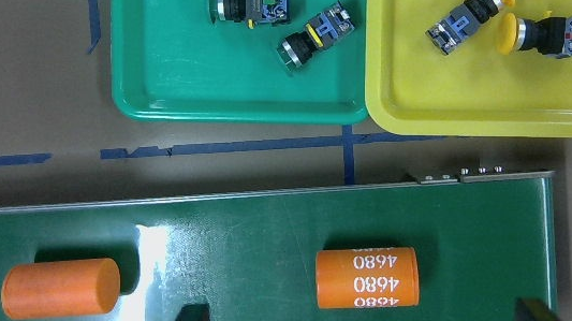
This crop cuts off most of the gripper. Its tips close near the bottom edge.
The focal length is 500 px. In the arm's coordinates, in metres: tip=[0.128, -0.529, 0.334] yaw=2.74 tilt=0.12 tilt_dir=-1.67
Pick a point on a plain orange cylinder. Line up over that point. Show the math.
Plain orange cylinder: pixel (60, 288)
Going straight down, the gripper lands at: (349, 201)
Error right in the picture ≈ -0.242 m
Error up in the picture ≈ -0.066 m
Picture right, in the arm's axes = (cos(yaw), sin(yaw)) = (cos(2.74), sin(2.74)) = (-0.920, 0.391)
Picture up, in the arm's axes = (-sin(yaw), cos(yaw)) = (-0.391, -0.920)
Move = error right · picture right + error up · picture up = -0.242 · (-0.920, 0.391) + (-0.066) · (-0.391, -0.920) = (0.248, -0.034) m
New position = tip + move = (0.128, -0.529) + (0.248, -0.034) = (0.376, -0.563) m
Distance to move = √(0.248² + (-0.034)²) = 0.250 m
Lined up before the move (within 0.02 m)? 0.250 ≥ 0.02, so no
